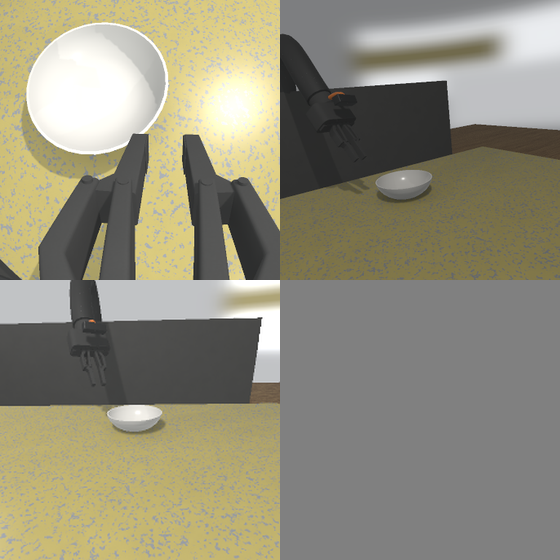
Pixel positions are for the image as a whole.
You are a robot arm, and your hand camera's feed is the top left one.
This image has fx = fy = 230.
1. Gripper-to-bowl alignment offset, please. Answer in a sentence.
Go 8.7 centimeters to the left and 1.0 centimeters up.
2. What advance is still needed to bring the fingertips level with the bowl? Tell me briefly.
Roughly 14.6 centimeters ahead of the tips.
